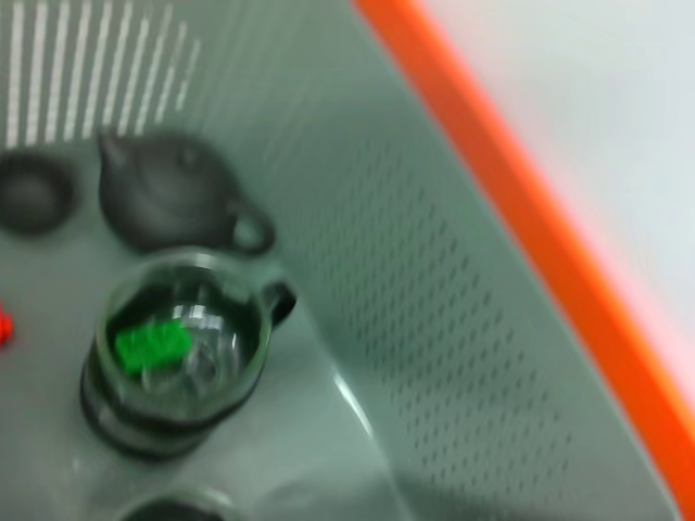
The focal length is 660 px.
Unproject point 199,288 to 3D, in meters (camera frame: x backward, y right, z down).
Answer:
(-0.333, -0.078, 0.012)

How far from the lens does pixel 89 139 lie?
375 millimetres

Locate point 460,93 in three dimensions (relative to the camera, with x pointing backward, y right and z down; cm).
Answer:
(-30.5, 5.0, -7.9)

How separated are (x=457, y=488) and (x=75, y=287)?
0.800 feet

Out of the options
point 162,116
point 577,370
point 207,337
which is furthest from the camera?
point 162,116

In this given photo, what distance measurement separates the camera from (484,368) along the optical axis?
330 mm

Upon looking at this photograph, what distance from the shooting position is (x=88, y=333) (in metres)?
0.37

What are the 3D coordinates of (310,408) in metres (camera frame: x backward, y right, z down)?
(-0.408, -0.027, 0.090)

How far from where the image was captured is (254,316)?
0.33 metres

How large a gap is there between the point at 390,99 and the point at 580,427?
0.581 ft

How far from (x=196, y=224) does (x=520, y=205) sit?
0.613 feet

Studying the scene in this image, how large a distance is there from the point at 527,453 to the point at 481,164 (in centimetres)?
14.3

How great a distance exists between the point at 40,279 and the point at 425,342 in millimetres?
217

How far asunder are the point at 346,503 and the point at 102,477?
0.14 m

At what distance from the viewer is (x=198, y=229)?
386mm

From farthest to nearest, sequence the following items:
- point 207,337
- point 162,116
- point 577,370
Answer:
point 162,116 > point 207,337 > point 577,370

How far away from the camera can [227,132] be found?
0.41 metres

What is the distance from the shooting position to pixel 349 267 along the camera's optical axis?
384 mm

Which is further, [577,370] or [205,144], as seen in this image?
[205,144]

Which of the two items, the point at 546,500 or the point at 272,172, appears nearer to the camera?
the point at 546,500

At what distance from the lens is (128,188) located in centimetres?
37.4

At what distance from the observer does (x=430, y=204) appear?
328 mm
